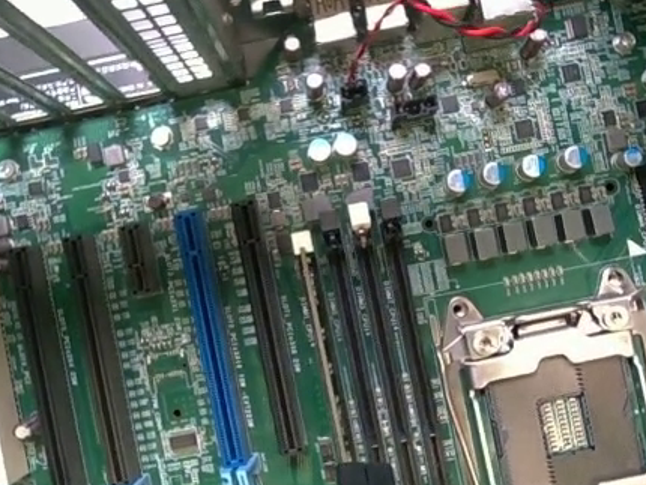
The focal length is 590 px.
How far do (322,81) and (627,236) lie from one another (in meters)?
0.122

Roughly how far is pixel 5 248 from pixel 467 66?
7.07 inches

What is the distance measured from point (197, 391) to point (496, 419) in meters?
0.108

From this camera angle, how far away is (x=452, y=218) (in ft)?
0.701

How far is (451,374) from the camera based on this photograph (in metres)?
0.210

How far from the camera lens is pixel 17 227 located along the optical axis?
0.217 m

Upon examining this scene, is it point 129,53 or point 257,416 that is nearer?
point 129,53

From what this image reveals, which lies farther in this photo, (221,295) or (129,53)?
(221,295)

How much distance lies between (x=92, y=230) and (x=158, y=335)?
4.6cm

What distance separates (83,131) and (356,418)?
0.475ft

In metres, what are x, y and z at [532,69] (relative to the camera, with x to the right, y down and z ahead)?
(0.076, -0.063, 0.216)

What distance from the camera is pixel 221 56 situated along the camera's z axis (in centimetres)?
19.1

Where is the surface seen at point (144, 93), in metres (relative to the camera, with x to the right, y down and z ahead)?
(-0.064, -0.053, 0.212)

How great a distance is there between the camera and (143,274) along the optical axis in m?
0.204

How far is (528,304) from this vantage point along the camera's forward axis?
211 millimetres

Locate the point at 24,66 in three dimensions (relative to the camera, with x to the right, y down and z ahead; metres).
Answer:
(-0.088, -0.052, 0.174)

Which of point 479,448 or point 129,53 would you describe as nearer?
point 129,53

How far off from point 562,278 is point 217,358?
0.414ft

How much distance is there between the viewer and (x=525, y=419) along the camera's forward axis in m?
0.207

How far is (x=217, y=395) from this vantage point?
20.2 centimetres

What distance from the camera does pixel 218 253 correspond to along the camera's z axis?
215mm
